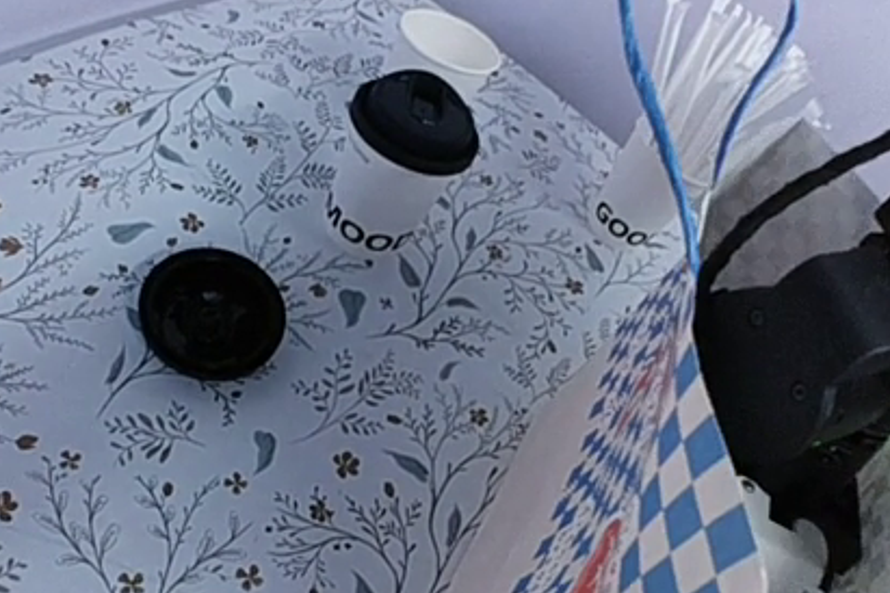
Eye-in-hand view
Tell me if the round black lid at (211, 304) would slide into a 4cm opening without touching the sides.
No.

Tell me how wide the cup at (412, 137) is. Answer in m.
The cup at (412, 137): about 0.071m.

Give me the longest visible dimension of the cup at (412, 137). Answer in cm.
About 13.1cm, I think.

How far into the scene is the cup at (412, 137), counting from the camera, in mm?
441mm, roughly.

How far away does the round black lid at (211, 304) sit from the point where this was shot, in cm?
The round black lid at (211, 304) sits about 45.0cm away.

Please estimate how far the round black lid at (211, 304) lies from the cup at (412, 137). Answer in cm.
~16.2cm

